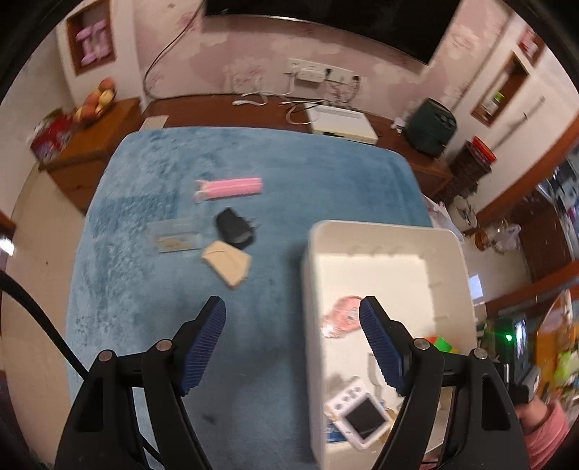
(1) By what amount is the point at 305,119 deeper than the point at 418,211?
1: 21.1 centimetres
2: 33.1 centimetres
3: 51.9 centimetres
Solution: 3
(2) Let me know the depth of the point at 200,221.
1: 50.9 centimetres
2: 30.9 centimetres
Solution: 2
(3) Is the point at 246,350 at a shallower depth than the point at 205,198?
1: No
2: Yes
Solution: 2
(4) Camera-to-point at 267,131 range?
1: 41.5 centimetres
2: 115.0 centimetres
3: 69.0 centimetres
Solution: 1
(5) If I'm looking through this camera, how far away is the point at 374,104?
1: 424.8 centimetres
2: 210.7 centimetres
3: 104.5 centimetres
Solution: 3
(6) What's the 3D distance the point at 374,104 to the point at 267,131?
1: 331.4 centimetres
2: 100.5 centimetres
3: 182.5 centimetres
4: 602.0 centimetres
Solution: 2
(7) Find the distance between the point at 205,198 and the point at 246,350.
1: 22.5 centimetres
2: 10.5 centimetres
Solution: 1
